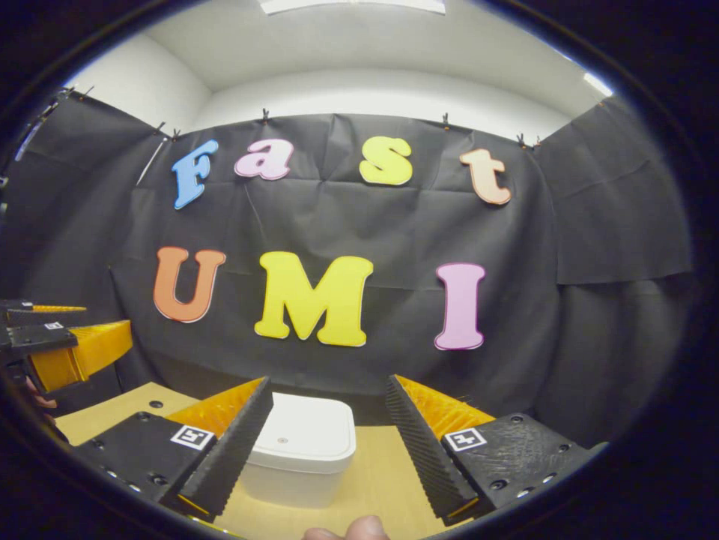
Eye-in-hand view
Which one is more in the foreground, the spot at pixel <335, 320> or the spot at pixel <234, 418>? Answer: spot at pixel <234, 418>
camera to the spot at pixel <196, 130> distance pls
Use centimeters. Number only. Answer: 81.4
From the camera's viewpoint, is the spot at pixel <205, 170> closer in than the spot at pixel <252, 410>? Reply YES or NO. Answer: NO
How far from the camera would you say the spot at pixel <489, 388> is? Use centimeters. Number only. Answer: 64.5
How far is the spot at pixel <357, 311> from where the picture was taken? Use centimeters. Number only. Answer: 68.6
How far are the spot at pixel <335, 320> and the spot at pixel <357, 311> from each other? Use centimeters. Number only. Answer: 7.1
